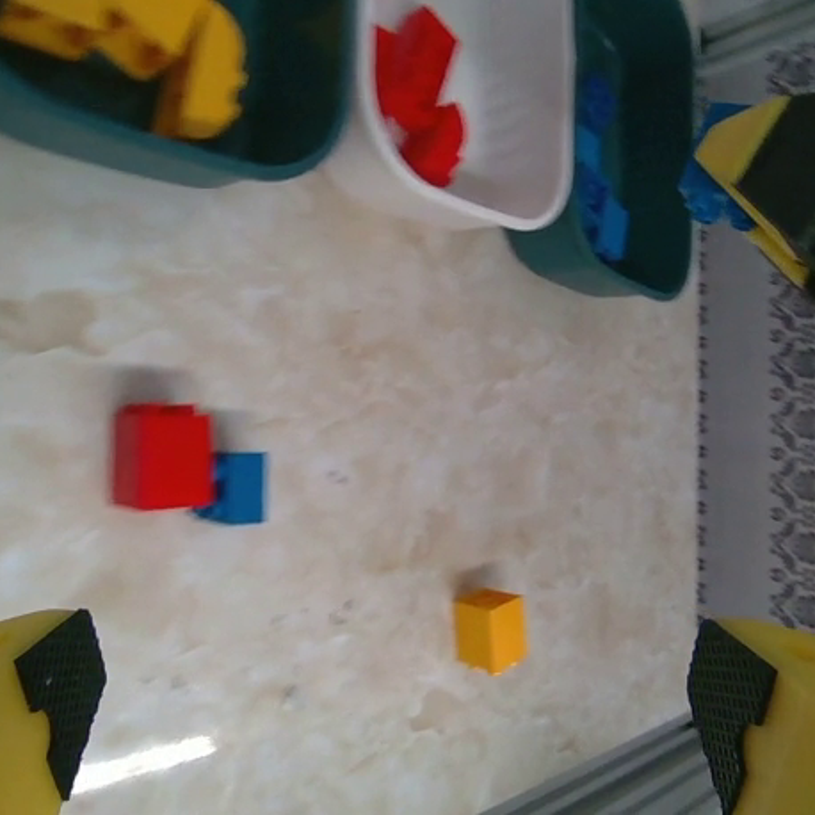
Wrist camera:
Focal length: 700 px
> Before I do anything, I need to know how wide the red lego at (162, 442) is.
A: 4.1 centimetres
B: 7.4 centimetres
A
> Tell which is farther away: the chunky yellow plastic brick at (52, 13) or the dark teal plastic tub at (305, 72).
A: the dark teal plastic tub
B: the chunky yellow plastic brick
A
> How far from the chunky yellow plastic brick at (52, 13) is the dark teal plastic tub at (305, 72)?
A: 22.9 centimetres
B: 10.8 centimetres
B
